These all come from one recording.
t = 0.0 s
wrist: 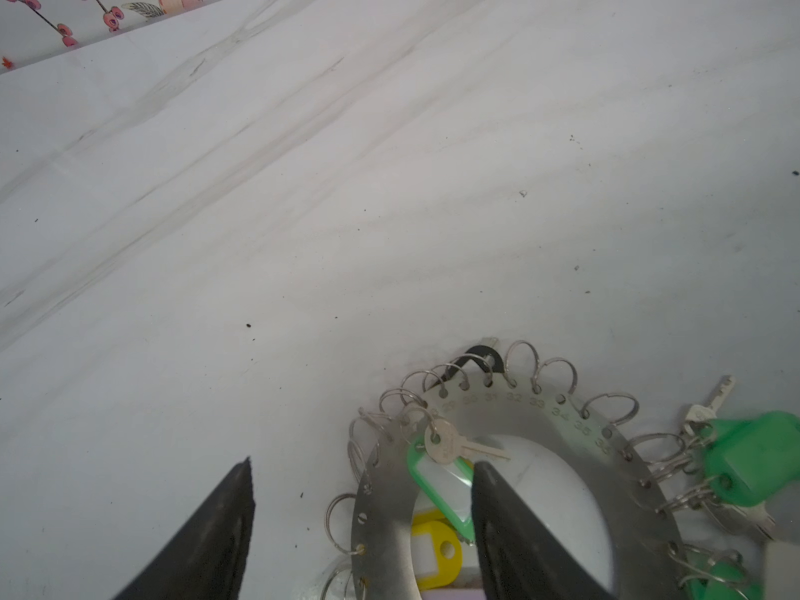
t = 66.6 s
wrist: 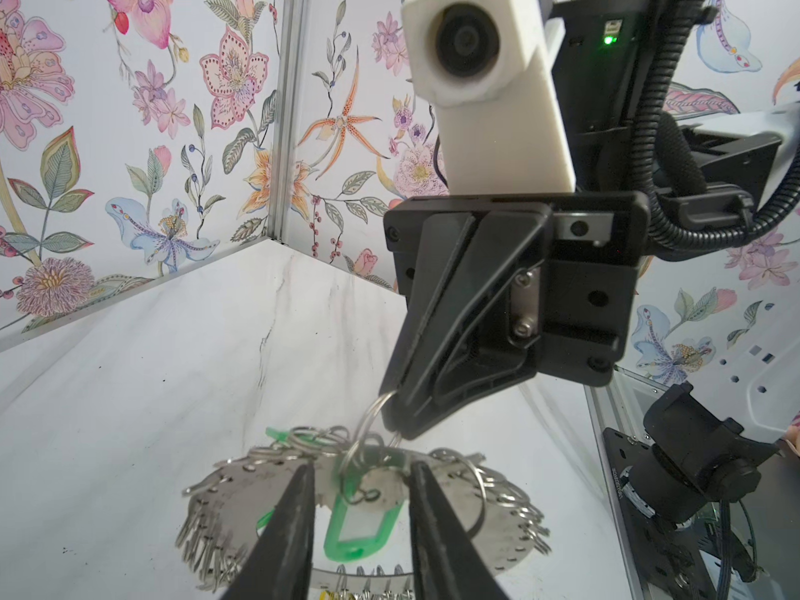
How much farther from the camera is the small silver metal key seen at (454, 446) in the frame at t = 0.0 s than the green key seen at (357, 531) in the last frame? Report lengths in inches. 2.4
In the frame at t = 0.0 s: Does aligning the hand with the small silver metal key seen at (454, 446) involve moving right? Yes
